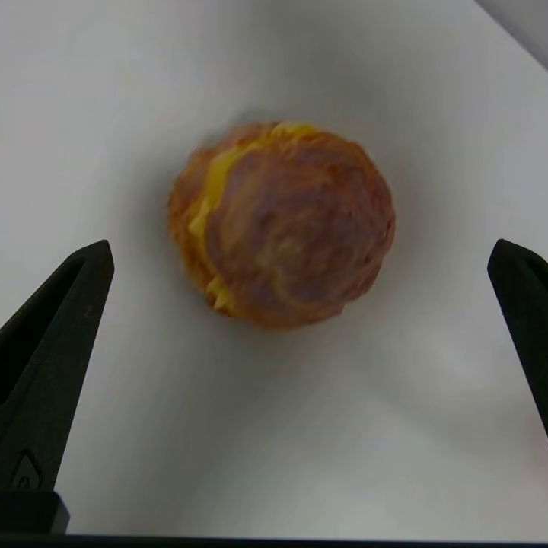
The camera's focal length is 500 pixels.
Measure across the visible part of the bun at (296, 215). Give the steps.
Actual span ≈ 7.1 cm
Opposite edges: (187, 270), (381, 173)
Span in the image = √((381 - 187)² + (270 - 173)²) = 217 px
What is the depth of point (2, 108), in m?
0.21
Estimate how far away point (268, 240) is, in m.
0.15
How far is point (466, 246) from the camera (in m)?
0.21
